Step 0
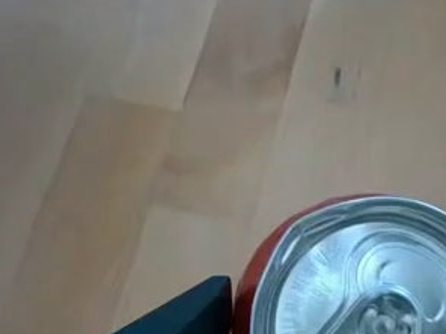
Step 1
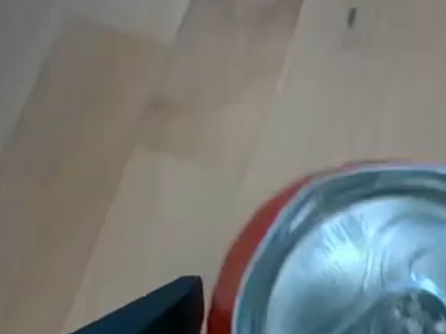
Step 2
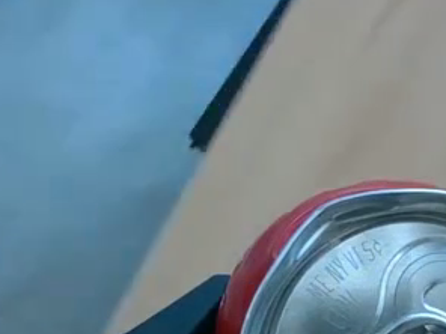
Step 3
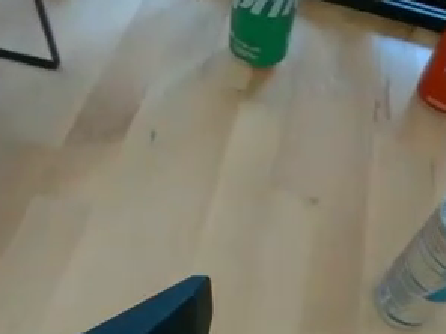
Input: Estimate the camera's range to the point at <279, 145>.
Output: 48.8 cm.
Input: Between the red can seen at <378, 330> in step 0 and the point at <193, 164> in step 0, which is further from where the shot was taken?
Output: The point at <193, 164> in step 0.
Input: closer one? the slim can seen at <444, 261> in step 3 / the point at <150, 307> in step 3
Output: The point at <150, 307> in step 3.
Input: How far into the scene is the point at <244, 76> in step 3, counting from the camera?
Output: 54.2 cm.
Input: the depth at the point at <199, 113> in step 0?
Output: 24.8 cm.
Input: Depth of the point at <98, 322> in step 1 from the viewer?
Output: 8.3 cm.
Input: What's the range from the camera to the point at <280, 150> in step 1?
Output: 20.7 cm.
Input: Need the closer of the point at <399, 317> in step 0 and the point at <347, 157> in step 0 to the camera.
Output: The point at <399, 317> in step 0.
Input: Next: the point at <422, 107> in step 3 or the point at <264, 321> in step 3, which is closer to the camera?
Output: The point at <264, 321> in step 3.
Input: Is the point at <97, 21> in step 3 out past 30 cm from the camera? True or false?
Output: True.
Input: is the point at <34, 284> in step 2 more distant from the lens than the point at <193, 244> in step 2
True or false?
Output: True.
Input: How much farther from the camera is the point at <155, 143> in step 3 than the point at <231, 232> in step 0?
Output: 25.5 cm.
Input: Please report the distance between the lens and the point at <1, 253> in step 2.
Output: 137.0 cm.
